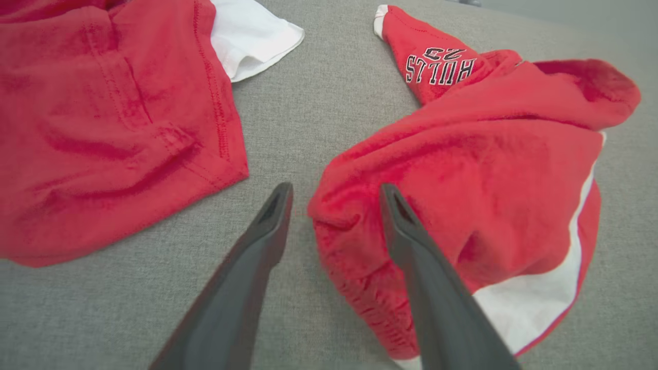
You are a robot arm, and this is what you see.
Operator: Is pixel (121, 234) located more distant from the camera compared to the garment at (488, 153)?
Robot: yep
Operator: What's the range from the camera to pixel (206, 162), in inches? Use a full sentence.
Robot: Pixel (206, 162) appears at a camera distance of 6.5 inches.
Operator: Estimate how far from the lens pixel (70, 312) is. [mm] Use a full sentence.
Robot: The range from the camera to pixel (70, 312) is 133 millimetres.
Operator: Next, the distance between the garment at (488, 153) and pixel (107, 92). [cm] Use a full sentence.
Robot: The straight-line distance between the garment at (488, 153) and pixel (107, 92) is 23.8 centimetres.
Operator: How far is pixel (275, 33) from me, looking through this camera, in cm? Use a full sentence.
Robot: From the viewpoint of this photo, pixel (275, 33) is 22.7 centimetres away.
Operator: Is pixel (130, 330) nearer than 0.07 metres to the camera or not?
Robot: nope
